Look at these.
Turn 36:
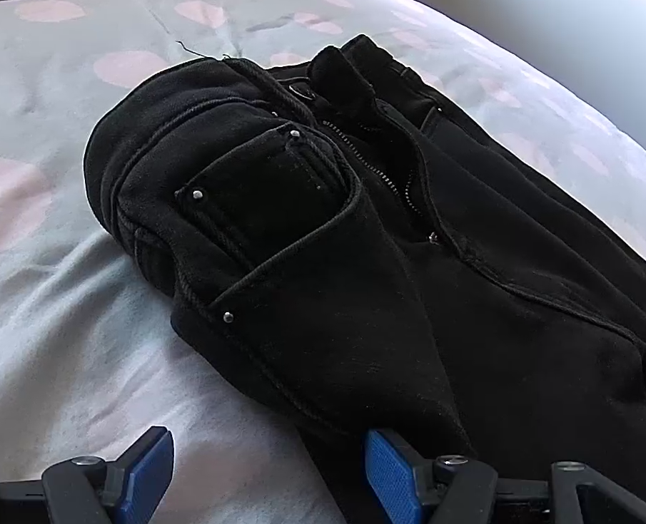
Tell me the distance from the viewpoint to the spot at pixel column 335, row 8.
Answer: Roughly 71.1 centimetres from the viewpoint.
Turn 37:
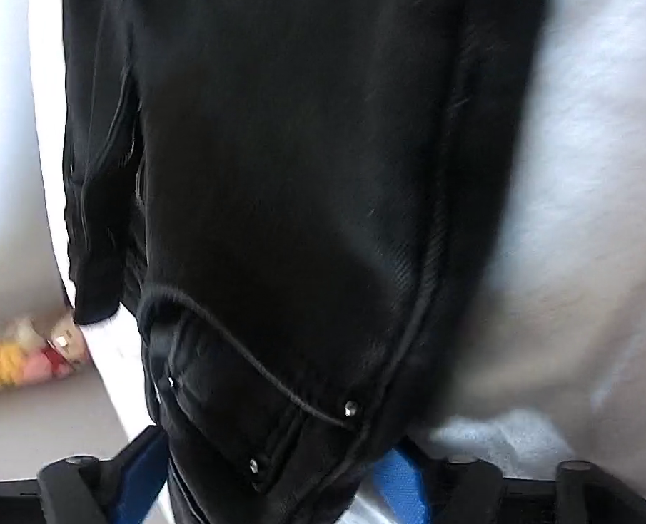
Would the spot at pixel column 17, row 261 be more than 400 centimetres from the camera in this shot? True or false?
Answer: false
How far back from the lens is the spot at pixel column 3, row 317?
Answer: The depth is 183.6 centimetres.
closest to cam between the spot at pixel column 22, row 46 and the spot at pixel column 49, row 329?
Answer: I'd say the spot at pixel column 22, row 46.
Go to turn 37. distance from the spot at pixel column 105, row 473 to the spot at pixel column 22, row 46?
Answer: Around 190.1 centimetres, point to point.
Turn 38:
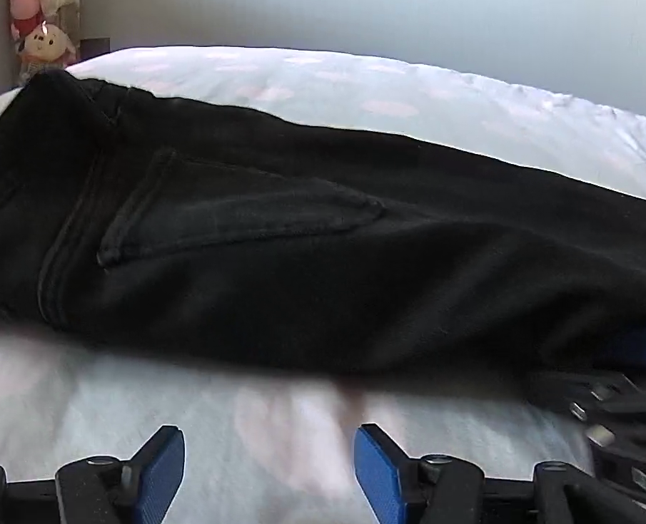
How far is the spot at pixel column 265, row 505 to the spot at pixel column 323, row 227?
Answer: My estimate is 11.2 centimetres.
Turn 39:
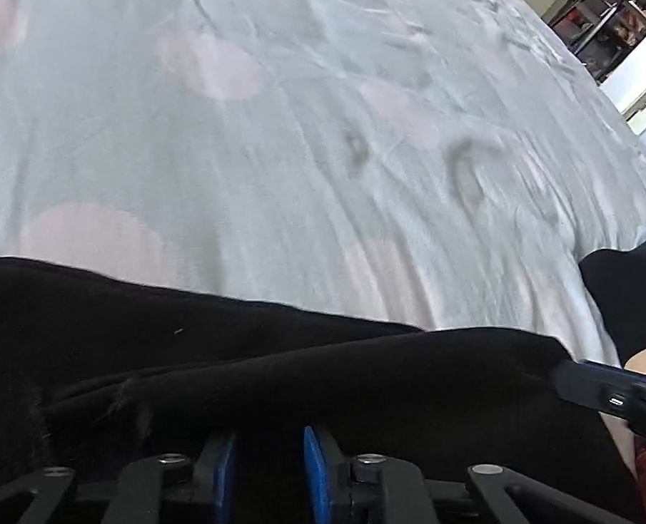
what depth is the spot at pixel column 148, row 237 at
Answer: The depth is 21.5 centimetres.
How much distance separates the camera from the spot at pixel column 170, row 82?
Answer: The depth is 28.1 centimetres.
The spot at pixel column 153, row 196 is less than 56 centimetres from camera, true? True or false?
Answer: true
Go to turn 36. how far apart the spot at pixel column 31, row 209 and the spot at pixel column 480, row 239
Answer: About 23.8 centimetres.
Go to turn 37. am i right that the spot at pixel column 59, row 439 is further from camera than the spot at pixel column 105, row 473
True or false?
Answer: true
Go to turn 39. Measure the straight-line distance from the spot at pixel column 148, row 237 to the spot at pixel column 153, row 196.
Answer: I get 2.4 centimetres.
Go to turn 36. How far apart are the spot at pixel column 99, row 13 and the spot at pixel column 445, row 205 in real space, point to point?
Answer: It comes to 36.0 centimetres.
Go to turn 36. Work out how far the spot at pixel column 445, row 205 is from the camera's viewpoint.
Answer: 30.3 centimetres from the camera.
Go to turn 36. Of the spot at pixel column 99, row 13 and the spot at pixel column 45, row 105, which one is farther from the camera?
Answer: The spot at pixel column 99, row 13 is further.
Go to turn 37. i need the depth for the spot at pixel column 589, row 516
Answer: Somewhere near 7.5 centimetres.
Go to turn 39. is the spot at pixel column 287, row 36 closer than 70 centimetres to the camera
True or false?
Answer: true
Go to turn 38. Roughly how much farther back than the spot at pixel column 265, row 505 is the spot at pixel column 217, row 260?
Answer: The spot at pixel column 217, row 260 is farther by 4.1 centimetres.
